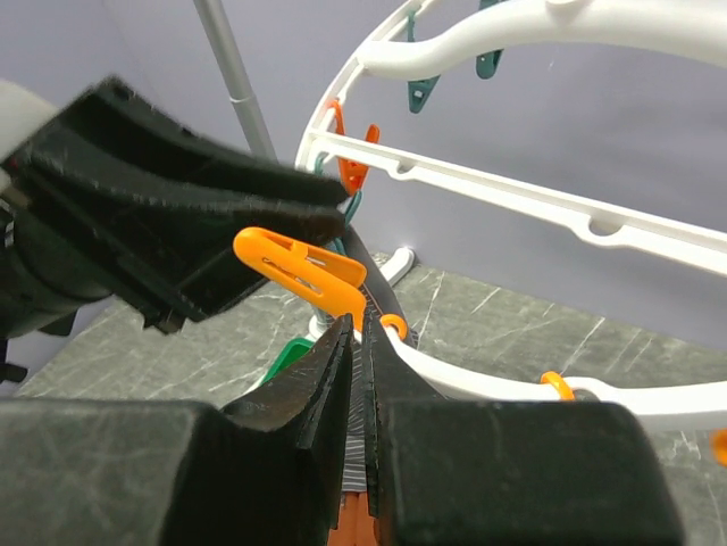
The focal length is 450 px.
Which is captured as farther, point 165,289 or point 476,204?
point 476,204

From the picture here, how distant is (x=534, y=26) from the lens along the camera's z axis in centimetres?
20.3

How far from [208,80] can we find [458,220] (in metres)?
0.460

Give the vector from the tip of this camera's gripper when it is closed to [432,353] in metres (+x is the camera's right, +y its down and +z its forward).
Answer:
(0.090, 0.099, 0.484)

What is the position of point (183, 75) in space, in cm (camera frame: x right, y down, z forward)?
(-31.6, -32.5, 74.2)

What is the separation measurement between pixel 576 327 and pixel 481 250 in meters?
0.170

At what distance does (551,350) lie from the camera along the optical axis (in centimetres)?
60.3

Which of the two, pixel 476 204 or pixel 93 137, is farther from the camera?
pixel 476 204

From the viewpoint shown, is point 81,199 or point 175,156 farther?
point 175,156

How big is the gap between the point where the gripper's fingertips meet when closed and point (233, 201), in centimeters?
8.3

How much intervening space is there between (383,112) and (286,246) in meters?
0.449

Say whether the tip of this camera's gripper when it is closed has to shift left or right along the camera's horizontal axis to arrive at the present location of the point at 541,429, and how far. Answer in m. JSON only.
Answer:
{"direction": "right", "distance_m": 0.018}

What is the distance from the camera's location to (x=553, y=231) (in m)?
0.575

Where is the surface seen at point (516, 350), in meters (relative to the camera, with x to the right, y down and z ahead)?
(0.198, 0.111, 0.612)

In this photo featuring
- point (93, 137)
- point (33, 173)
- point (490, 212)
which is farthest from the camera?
point (490, 212)

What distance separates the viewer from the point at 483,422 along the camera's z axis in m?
0.033

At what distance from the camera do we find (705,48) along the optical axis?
0.160 meters

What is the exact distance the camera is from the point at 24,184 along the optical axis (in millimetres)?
166

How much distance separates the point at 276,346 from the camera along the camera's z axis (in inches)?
27.06

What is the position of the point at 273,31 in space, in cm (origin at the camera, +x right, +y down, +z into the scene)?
(-13.1, -31.6, 58.6)

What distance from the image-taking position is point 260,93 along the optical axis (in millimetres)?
677

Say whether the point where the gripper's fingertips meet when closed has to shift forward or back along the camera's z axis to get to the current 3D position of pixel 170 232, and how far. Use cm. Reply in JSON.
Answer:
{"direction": "forward", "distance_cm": 4.3}

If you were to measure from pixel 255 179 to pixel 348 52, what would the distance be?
40.7 centimetres

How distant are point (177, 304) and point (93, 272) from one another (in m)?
0.037

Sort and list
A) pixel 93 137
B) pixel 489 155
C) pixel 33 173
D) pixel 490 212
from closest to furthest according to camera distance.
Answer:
1. pixel 33 173
2. pixel 93 137
3. pixel 489 155
4. pixel 490 212

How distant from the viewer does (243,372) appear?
0.665 m
